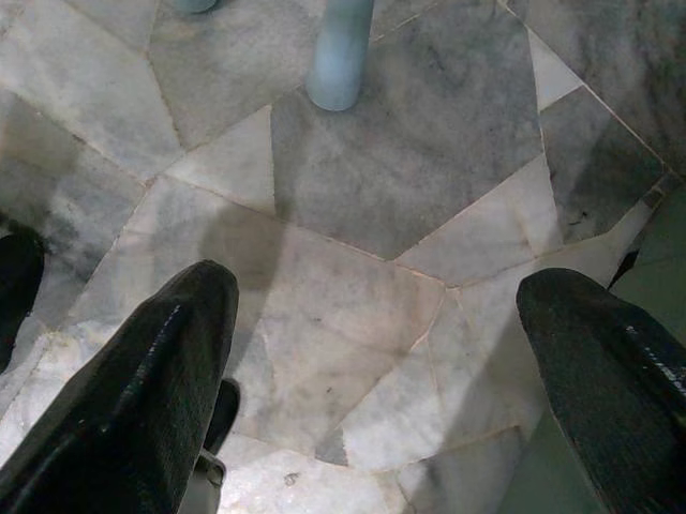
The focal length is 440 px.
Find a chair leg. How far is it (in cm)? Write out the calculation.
Location: (340, 54)
Endpoints: (314, 49), (365, 58)
Size in the image = √((365 - 314)² + (58 - 49)²) = 52 px
Physical size ≈ 6.9 cm
Depth = focal length · physical size / size in the image = 440 · 6.9 / 52 = 58.4 cm
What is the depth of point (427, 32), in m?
0.702
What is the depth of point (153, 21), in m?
0.640
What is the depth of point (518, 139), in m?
0.719
